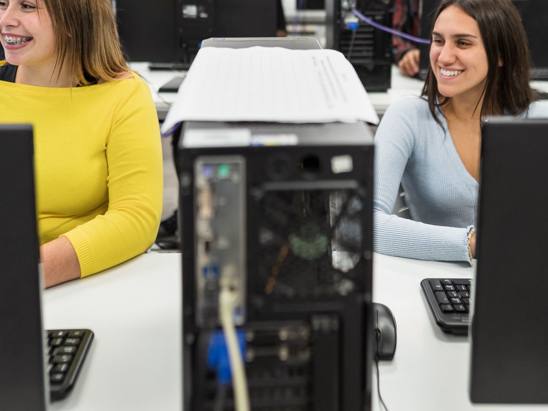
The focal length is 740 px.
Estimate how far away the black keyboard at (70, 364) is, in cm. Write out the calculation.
Edge pixels: (62, 329), (64, 398)
Actual size ≈ 9.5 cm
Size in the image = sqrt((64 - 62)^2 + (398 - 329)^2) = 69 px
Depth = focal length * actual size / size in the image = 740 * 9.5 / 69 = 101.9 cm
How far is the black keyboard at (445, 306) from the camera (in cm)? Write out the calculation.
Edge pixels: (446, 278), (446, 333)
Actual size ≈ 8.8 cm
Size in the image = 333 - 278 = 55 px
Depth = focal length * actual size / size in the image = 740 * 8.8 / 55 = 118.4 cm
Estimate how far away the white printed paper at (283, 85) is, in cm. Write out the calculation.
Edge pixels: (161, 126), (376, 114)
Actual size ≈ 22.5 cm
Size in the image = sqrt((376 - 161)^2 + (126 - 114)^2) = 215 px
Depth = focal length * actual size / size in the image = 740 * 22.5 / 215 = 77.4 cm
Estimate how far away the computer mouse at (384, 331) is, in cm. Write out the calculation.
Edge pixels: (383, 304), (386, 360)
Actual size ≈ 7.8 cm
Size in the image = sqrt((386 - 383)^2 + (360 - 304)^2) = 56 px
Depth = focal length * actual size / size in the image = 740 * 7.8 / 56 = 103.1 cm
